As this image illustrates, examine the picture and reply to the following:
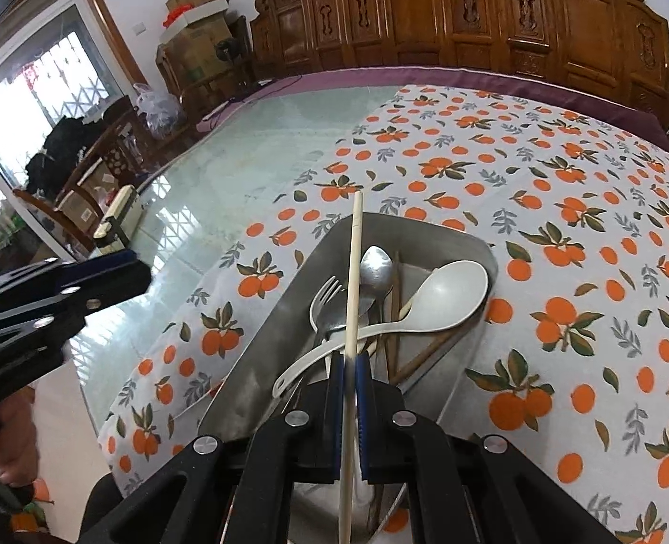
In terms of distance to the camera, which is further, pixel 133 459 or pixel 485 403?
pixel 133 459

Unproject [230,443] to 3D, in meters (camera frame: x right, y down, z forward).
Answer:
(-0.031, 0.050, 0.071)

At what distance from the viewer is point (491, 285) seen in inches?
6.66

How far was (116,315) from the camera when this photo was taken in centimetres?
35.6

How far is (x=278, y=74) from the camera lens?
1465 mm

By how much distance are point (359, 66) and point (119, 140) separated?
3.614ft

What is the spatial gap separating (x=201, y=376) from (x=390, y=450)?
223mm

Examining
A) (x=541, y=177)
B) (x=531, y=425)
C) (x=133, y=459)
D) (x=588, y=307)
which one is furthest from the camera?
(x=541, y=177)

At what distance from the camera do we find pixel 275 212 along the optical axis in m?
0.35

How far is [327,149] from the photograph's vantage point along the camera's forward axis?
1.376 ft

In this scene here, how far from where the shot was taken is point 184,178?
22.35 inches

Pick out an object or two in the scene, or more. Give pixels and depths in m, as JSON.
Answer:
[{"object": "white plastic spoon", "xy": [447, 292], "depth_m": 0.192}, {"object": "metal tray", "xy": [266, 344], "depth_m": 0.189}, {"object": "pale wooden chopstick", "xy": [355, 263], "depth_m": 0.149}, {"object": "fork", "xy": [322, 299], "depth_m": 0.226}]

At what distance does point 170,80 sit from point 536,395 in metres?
2.16

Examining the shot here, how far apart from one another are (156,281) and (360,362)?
14.55 inches

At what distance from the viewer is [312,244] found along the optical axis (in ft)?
0.97

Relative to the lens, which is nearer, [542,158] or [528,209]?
[528,209]

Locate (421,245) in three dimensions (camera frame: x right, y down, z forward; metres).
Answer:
(0.065, -0.021, 0.214)

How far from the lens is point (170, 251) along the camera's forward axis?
400 mm
